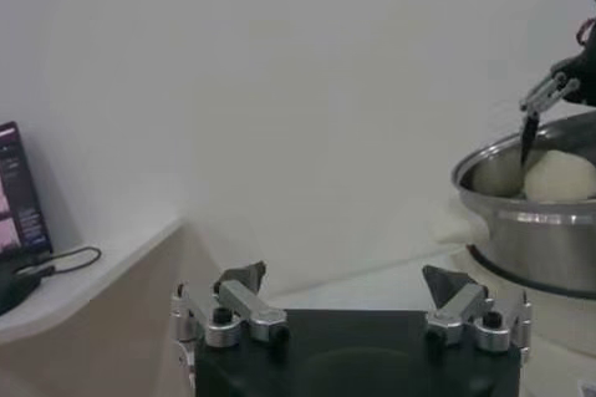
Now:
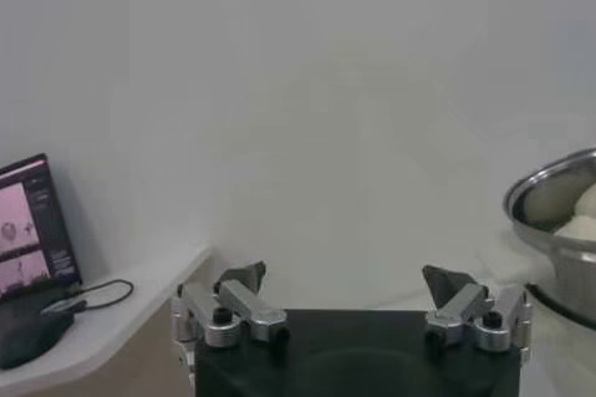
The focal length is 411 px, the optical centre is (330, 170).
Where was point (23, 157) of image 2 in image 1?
out of view
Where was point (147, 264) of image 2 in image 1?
[118, 234]
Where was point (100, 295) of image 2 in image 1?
[68, 261]
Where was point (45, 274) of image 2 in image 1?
[15, 242]
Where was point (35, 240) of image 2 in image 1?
[5, 209]
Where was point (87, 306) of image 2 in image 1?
[55, 271]
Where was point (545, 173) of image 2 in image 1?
[496, 148]
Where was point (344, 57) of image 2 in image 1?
[316, 35]
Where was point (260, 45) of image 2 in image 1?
[234, 20]
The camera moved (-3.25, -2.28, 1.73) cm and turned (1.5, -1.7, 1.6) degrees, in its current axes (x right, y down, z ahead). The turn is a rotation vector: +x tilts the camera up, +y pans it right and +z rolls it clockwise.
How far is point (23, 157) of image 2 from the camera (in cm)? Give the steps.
Match in image 1: out of view, so can't triangulate
Estimated depth: about 77.4 cm
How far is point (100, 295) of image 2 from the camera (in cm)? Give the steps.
Match in image 1: (68, 261)
Lens distortion: small
Without the rotation = (68, 261) rotated by (-1.5, 1.7, -1.6) degrees = (86, 278)
Shift in y = 278 - 295 = -17 px
Pixels from centre = 278 - 170 = 108 px
Depth = (focal length * move down - pixels from centre * move ahead) / shift = (411 * (-2.28) - 108 * 1.73) / (-17) = (-937.08 - 186.84) / (-17) = -1123.92 / (-17) = 66.1 cm
